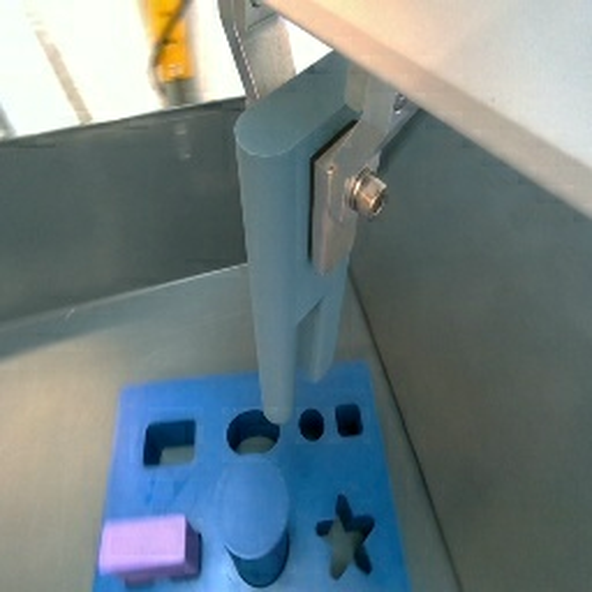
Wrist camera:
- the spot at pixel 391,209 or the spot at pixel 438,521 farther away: the spot at pixel 391,209
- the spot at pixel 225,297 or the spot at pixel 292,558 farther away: the spot at pixel 225,297
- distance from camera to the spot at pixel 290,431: 31.2 cm
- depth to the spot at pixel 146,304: 42.7 cm
